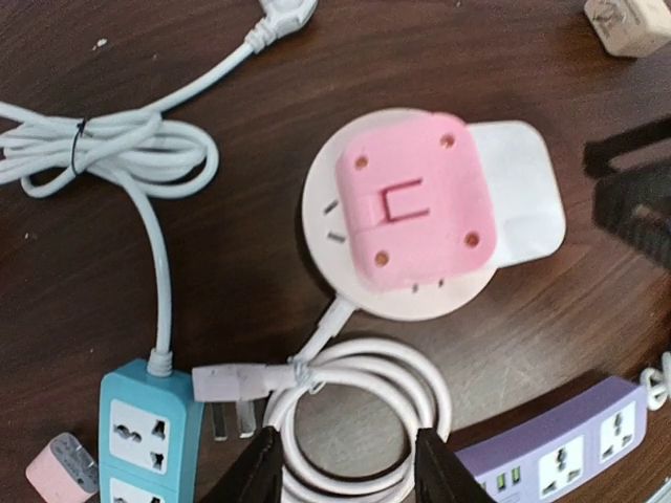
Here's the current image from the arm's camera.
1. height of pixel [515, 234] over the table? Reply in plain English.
Its height is 1.8 in.
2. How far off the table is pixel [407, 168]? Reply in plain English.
Its height is 2.1 in.
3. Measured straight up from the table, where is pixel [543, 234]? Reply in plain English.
Its height is 1.8 in.
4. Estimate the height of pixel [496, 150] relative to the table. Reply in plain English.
It's 1.8 in up.
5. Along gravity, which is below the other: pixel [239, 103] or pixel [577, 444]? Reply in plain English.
It's pixel [239, 103].
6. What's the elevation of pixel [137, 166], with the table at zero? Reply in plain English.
Its height is 0.7 in.
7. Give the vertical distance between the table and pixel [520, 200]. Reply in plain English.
Its height is 1.8 in.
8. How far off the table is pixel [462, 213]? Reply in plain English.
It's 2.3 in up.
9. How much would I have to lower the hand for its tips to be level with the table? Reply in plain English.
The tips are 3.5 in up.
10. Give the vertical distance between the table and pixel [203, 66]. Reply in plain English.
It's 0.0 in up.
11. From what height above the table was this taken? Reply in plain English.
It's 7.2 in up.
